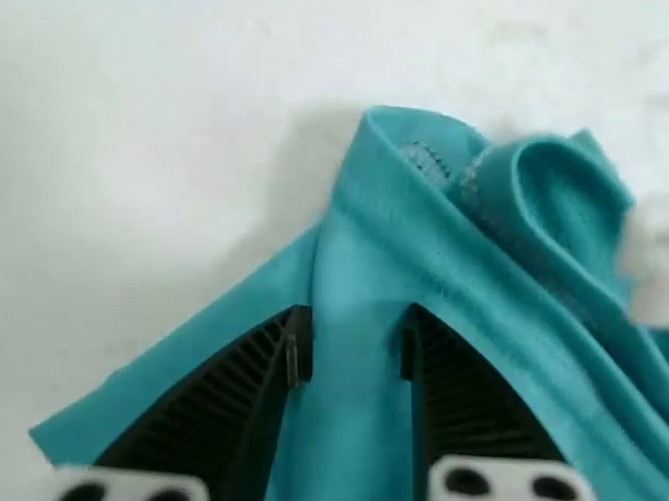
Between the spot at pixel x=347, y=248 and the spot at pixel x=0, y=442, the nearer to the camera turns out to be the spot at pixel x=347, y=248.
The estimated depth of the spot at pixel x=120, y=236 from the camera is 0.16 m.
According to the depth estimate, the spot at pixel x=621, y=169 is 0.15 m from the camera.
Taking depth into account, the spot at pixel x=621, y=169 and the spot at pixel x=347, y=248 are 0.09 m apart.
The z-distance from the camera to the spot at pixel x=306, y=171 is 0.16 m.
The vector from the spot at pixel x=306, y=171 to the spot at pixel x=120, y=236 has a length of 0.06 m.
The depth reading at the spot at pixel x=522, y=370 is 0.14 m.
